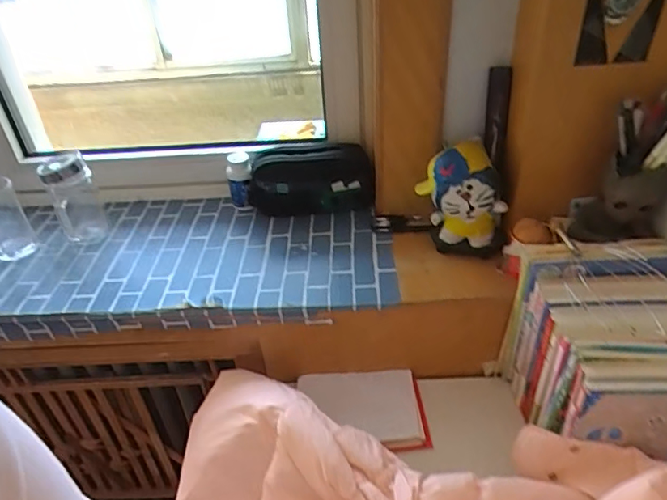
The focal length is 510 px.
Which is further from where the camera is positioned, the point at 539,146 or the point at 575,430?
the point at 539,146

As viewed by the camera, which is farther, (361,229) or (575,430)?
(361,229)

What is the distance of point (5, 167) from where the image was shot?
0.905 metres

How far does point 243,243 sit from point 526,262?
0.471 meters

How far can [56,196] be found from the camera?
817mm

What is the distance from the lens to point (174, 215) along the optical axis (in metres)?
0.947

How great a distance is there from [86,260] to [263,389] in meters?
0.399

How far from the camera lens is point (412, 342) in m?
0.813

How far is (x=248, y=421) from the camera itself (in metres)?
0.679

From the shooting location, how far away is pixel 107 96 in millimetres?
1669

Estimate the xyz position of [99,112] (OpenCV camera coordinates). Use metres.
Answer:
(-0.804, -0.472, 1.753)

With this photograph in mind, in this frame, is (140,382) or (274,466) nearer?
(274,466)

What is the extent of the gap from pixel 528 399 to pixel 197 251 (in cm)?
58.3

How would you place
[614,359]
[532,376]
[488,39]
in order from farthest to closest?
[488,39] → [532,376] → [614,359]

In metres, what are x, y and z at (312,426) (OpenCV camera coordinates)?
(-0.026, 0.226, 0.650)

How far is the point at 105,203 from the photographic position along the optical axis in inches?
37.93

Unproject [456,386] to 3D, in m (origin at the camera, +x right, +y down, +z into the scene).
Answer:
(0.208, 0.232, 0.865)

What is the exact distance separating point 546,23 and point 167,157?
25.50 inches

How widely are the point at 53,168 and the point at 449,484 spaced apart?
28.98 inches

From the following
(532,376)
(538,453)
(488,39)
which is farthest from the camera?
(488,39)

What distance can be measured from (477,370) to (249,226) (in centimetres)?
47.4

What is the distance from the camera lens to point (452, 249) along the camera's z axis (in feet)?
2.752

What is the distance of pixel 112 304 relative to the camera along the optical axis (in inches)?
30.94
